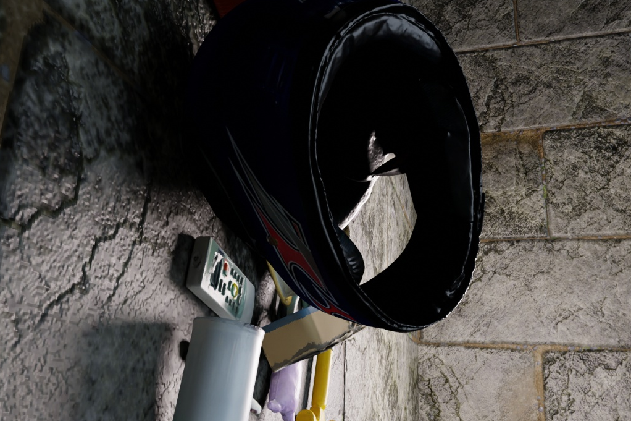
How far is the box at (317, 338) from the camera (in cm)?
73.3
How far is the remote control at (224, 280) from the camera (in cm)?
59.8
